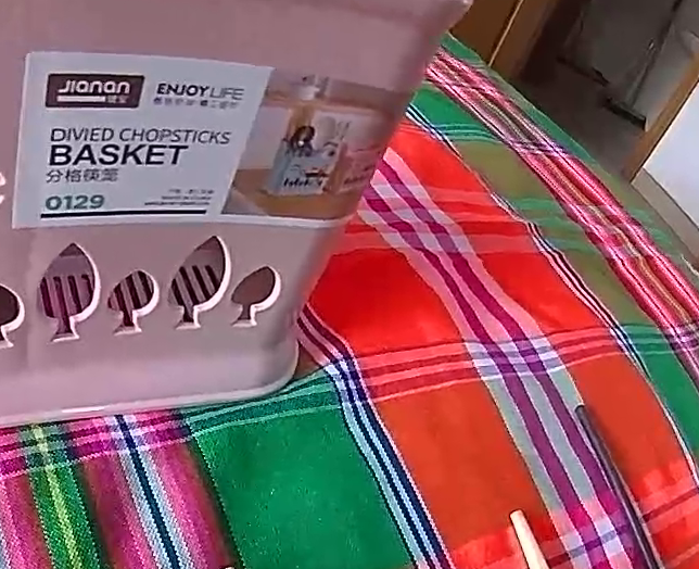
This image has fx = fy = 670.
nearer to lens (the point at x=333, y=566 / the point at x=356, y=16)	the point at x=356, y=16
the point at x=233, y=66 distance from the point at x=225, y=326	6.8 cm
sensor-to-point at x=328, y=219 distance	13.8 cm
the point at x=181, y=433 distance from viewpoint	14.9 cm
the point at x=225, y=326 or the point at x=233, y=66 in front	the point at x=233, y=66
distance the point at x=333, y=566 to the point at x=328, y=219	7.6 cm
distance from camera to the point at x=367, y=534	15.0 cm
